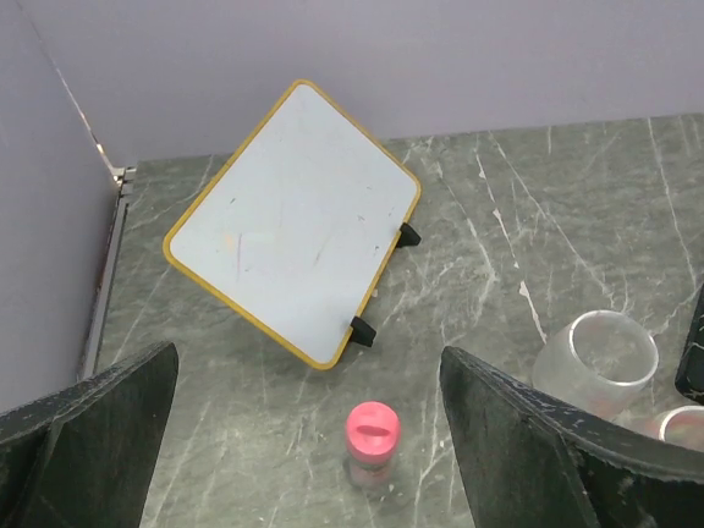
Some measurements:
Prompt: How should I move, left or right, to get my gripper in line with the small pink-capped bottle?
Response: right

Prompt: Would the gripper still be short of the small pink-capped bottle after advancing 5 cm in the direction it points? Yes or no?
Response: yes

